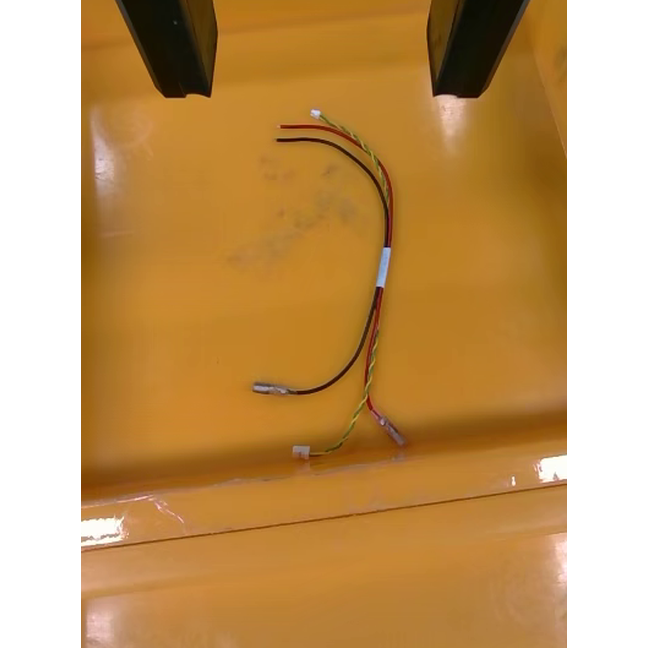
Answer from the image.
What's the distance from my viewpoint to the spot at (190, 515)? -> 16.9 centimetres.
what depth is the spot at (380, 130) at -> 28.5 centimetres.
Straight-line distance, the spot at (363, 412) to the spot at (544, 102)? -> 21.6 centimetres.
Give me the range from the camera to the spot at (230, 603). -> 22.1 centimetres.
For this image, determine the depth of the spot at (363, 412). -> 24.2 centimetres.
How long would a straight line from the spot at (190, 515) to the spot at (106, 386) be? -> 10.9 centimetres.
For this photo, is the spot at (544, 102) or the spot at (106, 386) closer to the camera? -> The spot at (106, 386).
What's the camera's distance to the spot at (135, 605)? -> 22.2 centimetres.
